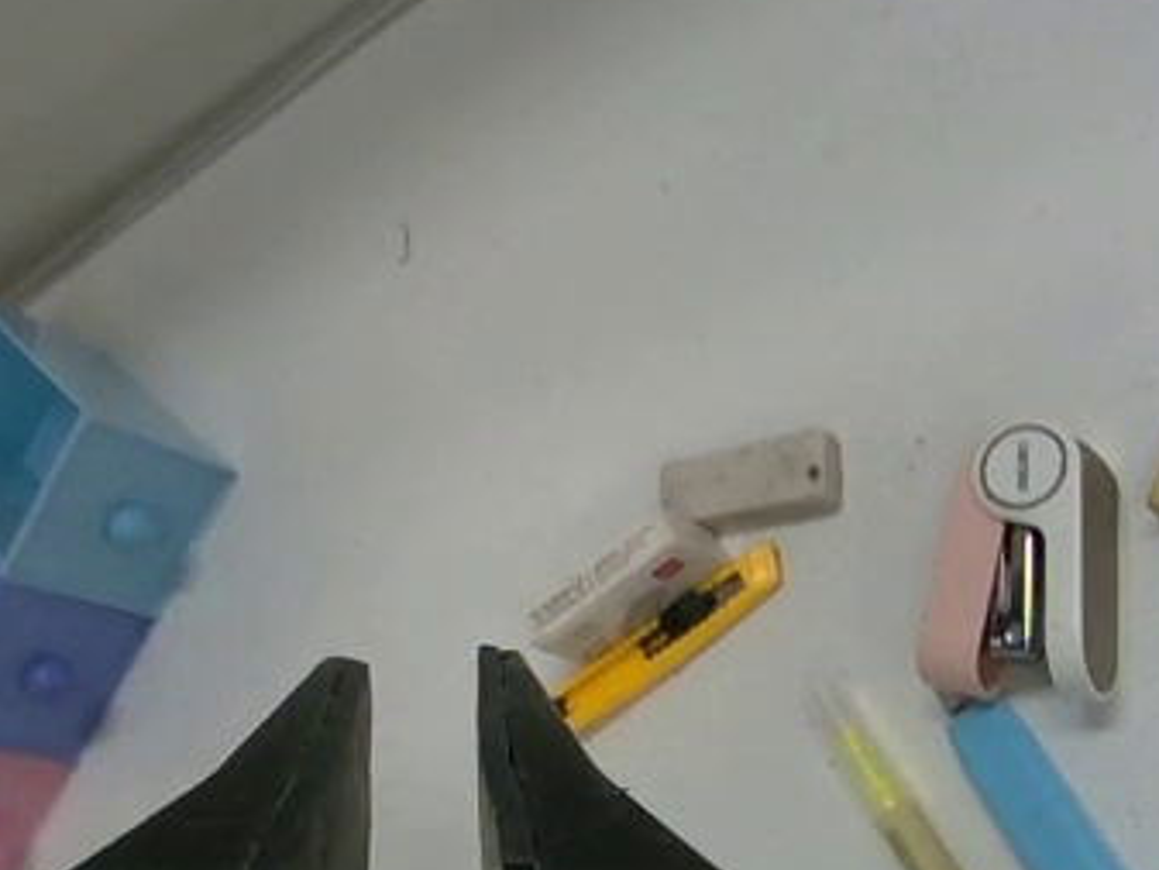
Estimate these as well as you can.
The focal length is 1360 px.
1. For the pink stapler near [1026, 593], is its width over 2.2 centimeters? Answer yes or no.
yes
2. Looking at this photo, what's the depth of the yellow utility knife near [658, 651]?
From where the picture was taken, the yellow utility knife near [658, 651] is about 40.0 centimeters away.
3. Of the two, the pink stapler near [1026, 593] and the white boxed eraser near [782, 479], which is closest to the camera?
Of the two, the pink stapler near [1026, 593] and the white boxed eraser near [782, 479], the one nearest the camera is the pink stapler.
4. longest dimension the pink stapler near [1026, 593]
The longest measurement of the pink stapler near [1026, 593] is around 5.6 centimeters.
